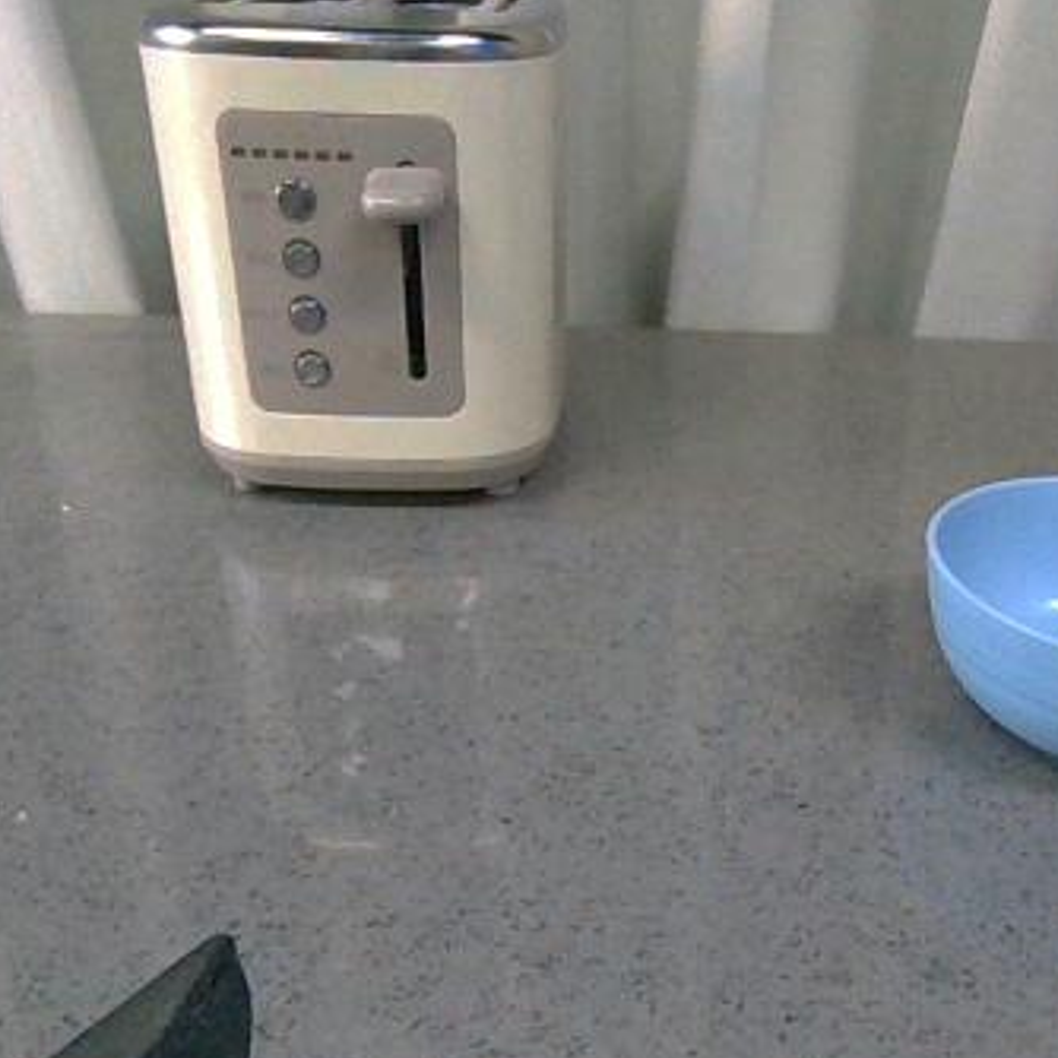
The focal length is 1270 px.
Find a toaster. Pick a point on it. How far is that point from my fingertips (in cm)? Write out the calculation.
Where the fingertips would meet: pixel (755, 985), depth ≈ 10.2 cm
Toaster: pixel (353, 131), depth ≈ 44.4 cm
Ahead = object depth − fingertip depth = 44.4 − 10.2 = 34.2 cm
Right of the fingertips ≈ -11.2 cm
Down from the fingertips ≈ -22.9 cm
Total distance = √(ahead² + right² + down²) = √(34.2² + (-11.2)² + (-22.9)²) = 42.7 cm
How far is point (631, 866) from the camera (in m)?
0.344
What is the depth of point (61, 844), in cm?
34.4
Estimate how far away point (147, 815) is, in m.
0.356
